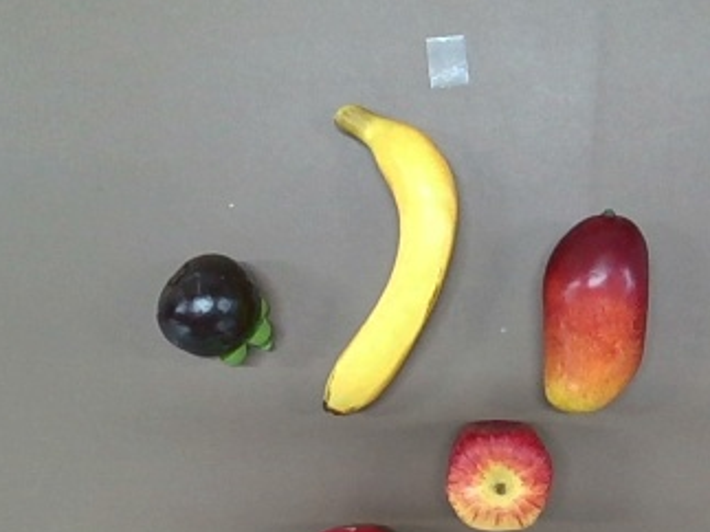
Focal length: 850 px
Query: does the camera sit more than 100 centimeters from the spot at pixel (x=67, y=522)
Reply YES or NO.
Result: NO
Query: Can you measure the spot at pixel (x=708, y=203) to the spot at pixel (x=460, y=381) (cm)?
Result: 19.4 centimeters
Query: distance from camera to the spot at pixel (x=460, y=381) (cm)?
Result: 55.0 centimeters
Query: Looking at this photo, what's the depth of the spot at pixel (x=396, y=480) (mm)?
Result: 561 millimeters
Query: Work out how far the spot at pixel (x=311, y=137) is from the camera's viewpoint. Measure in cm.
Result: 55.5 centimeters
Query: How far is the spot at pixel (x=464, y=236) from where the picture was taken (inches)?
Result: 21.4 inches
